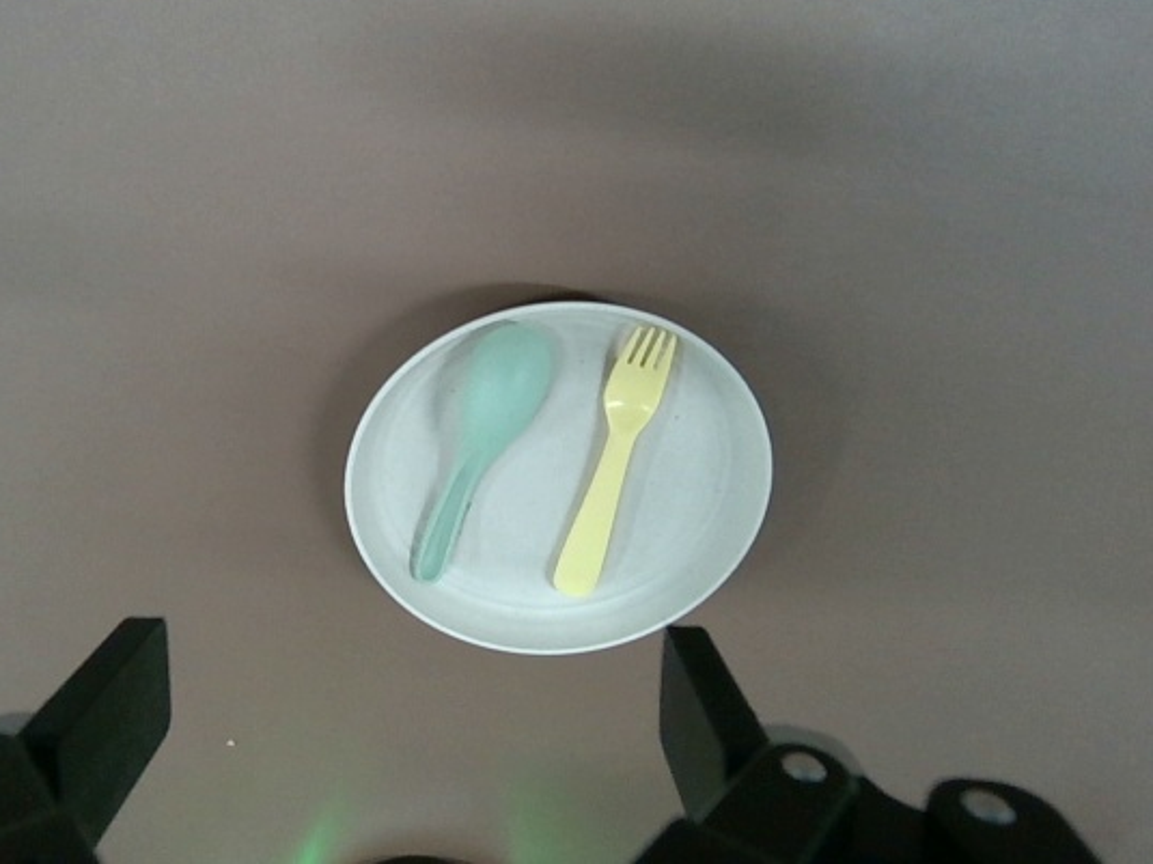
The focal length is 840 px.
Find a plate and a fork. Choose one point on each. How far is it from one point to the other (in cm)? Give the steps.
Plate: at (695, 496), depth ≈ 41.6 cm
Fork: at (632, 391), depth ≈ 38.3 cm
Gap in the image plane ≈ 6.6 cm
Depth gap = 41.6 − 38.3 = 3.3 cm
Distance = √(gap in the image plane² + depth gap²) = √(6.6² + 3.3²) = 7.4 cm
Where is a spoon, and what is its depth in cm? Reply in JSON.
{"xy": [509, 378], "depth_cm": 36.3}
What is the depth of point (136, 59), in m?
0.324
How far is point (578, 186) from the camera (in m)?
0.351
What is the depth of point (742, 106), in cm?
33.7
